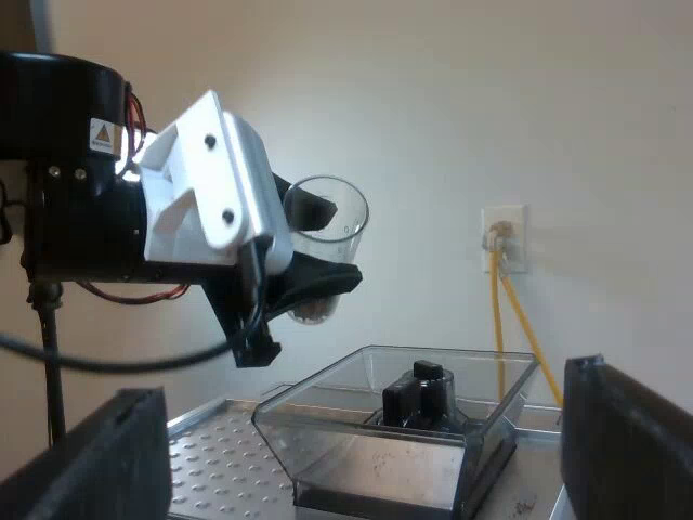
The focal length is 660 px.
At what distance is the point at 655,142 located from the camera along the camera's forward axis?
1.08m

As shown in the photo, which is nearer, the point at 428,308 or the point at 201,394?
the point at 428,308

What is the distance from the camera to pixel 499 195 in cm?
117.6

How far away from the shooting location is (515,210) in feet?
3.83

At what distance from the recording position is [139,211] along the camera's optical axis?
0.35 m

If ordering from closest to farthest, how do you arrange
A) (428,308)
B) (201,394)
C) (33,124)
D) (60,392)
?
(33,124) < (60,392) < (428,308) < (201,394)

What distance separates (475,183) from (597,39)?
30.2cm

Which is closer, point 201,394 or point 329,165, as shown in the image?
point 329,165

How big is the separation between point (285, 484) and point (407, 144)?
932 mm

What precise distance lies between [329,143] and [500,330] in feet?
1.59

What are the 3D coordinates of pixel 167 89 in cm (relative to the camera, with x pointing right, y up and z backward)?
(-40.5, 39.2, -142.9)

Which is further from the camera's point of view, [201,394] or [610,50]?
[201,394]

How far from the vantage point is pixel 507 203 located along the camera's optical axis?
1.17 meters

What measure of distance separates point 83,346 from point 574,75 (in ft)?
4.00

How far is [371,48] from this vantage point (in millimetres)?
1235

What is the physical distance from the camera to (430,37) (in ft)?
3.91

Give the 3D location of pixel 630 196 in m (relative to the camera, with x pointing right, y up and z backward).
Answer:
(0.452, 0.124, -1.097)

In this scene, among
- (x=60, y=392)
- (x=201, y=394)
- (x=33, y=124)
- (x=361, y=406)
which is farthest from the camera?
(x=201, y=394)

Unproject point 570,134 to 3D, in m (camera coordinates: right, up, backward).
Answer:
(0.362, 0.232, -1.126)

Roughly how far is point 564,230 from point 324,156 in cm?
47.4

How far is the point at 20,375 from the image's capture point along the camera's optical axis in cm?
166.9

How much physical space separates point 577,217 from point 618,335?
0.684 feet

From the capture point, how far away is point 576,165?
112.5 centimetres
